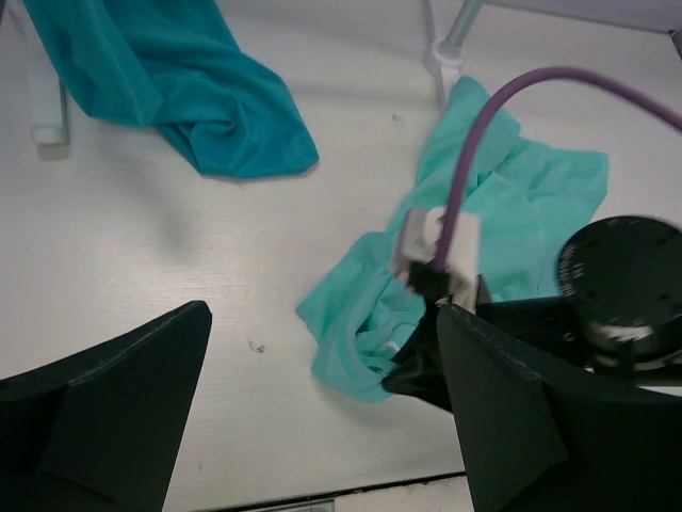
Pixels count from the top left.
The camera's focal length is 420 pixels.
Question: Quick one: depth of the spot at (110,433)? (in cm) No need to be exact.
Answer: 9 centimetres

Question: What's the camera's distance to the spot at (509,308)? (in cm) No need to be exact.
Answer: 26 centimetres

Question: Distance from camera to the spot at (213,468): does it exceed 68 centimetres?
Answer: nope

Question: Range to the spot at (185,111)? (in cm) No need to be exact.
Answer: 47 centimetres

Question: The spot at (334,314) — depth? (in cm) No need to be exact.
Answer: 45 centimetres

